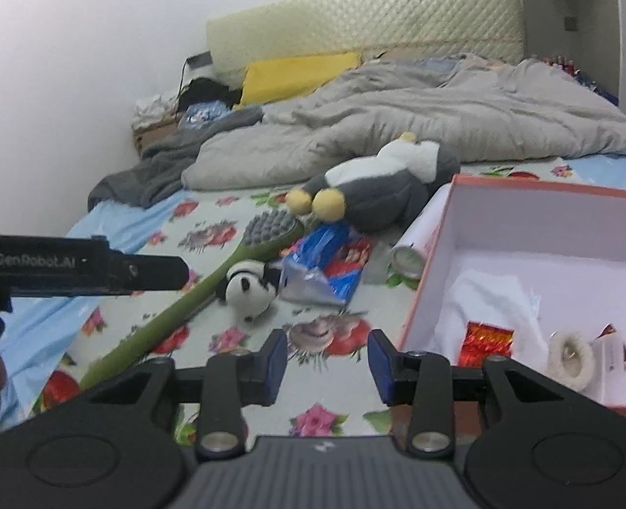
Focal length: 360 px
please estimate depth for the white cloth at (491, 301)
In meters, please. around 0.379m
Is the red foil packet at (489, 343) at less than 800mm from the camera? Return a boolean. true
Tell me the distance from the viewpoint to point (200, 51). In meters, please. around 1.894m
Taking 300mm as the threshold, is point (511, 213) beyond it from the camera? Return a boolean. true
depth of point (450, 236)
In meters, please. around 0.455m
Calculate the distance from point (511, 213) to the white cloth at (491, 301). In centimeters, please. around 14.4cm
